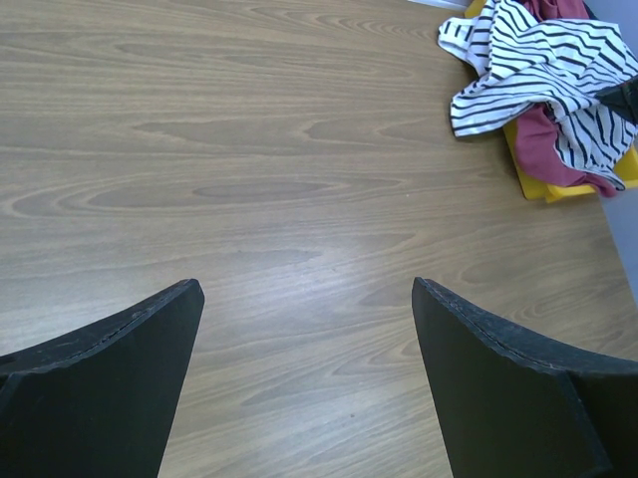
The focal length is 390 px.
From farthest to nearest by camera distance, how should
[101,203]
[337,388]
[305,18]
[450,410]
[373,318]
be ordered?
[305,18]
[373,318]
[337,388]
[101,203]
[450,410]

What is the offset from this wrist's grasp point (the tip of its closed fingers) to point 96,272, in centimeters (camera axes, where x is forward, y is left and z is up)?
(19.7, 19.6, -0.9)

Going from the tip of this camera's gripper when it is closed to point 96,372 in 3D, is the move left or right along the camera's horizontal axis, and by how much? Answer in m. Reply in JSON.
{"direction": "left", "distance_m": 0.041}

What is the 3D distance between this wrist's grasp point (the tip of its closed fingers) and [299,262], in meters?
0.278

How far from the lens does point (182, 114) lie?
1.366ft

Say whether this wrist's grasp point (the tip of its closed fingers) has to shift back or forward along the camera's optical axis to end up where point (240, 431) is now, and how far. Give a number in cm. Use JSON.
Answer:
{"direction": "forward", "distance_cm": 21.2}

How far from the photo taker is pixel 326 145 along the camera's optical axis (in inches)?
18.94

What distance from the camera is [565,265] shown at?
1.989ft

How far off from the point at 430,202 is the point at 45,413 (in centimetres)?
50.6

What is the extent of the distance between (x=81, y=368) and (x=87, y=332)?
1.9 centimetres

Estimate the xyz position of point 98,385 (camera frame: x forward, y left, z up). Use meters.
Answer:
(0.082, 0.047, -0.030)

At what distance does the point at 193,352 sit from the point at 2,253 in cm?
17.9

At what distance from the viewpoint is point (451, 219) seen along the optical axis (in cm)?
53.3

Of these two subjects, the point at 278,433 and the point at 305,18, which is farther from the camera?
the point at 305,18

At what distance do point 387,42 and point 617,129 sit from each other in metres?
0.384

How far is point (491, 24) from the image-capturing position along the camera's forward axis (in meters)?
0.567

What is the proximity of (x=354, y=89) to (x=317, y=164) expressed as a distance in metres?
0.135

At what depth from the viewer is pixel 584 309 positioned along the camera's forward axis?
598mm

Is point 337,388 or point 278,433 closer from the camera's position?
point 278,433

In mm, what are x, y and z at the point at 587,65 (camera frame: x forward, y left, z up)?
(579, -399, 269)

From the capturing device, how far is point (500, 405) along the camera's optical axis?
0.257ft

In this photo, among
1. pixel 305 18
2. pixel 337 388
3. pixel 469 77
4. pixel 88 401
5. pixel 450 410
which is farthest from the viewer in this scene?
pixel 469 77

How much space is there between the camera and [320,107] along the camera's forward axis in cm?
49.1

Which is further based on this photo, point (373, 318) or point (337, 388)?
point (373, 318)

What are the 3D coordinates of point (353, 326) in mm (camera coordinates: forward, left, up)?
(434, -35, -91)

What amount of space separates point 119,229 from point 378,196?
29.5 centimetres

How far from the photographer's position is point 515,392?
0.072m
